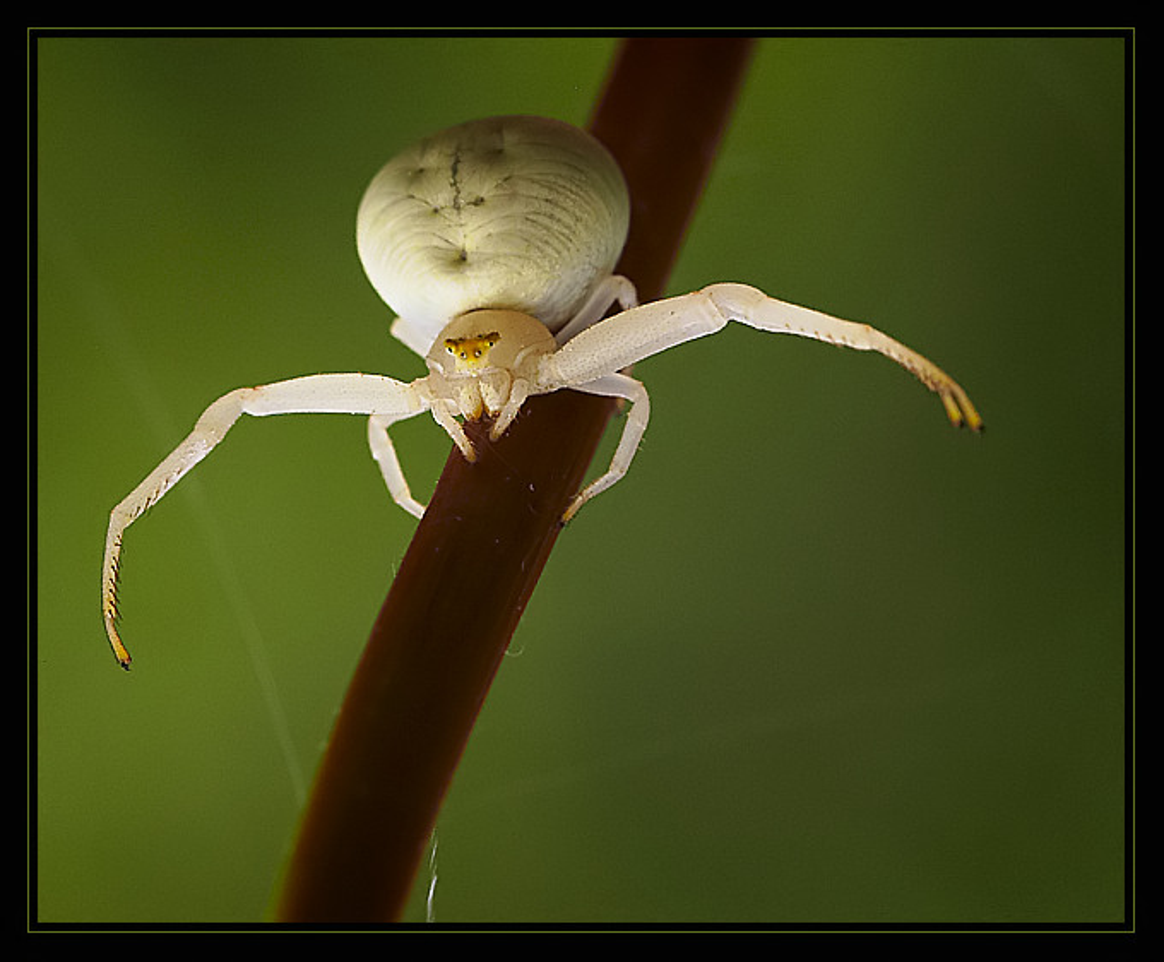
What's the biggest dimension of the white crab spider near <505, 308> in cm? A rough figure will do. 2 cm
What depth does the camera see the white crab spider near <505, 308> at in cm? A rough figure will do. 5 cm
